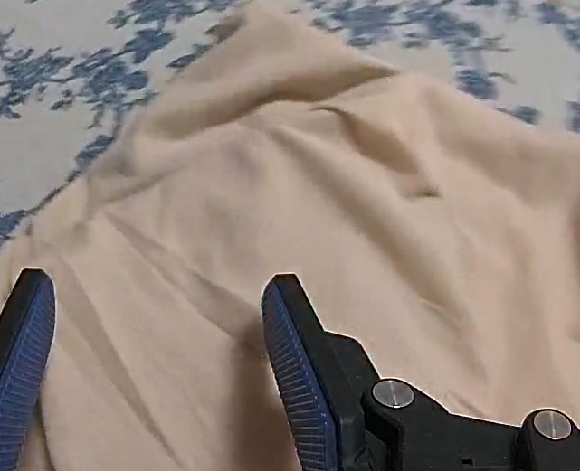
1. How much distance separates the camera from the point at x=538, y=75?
That's 23.1 cm.
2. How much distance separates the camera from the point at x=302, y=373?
That's 9.5 cm.
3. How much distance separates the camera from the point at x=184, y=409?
That's 12.8 cm.
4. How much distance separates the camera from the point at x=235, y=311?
That's 14.4 cm.
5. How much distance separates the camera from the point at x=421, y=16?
That's 24.6 cm.
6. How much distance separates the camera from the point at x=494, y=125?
That's 20.7 cm.
